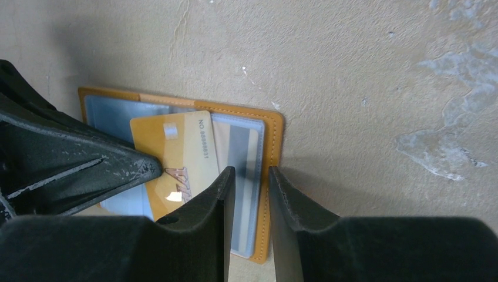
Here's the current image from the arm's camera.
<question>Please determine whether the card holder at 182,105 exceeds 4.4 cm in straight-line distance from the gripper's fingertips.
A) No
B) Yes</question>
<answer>B) Yes</answer>
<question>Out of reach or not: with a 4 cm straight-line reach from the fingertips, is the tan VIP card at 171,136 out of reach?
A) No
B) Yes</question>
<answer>B) Yes</answer>
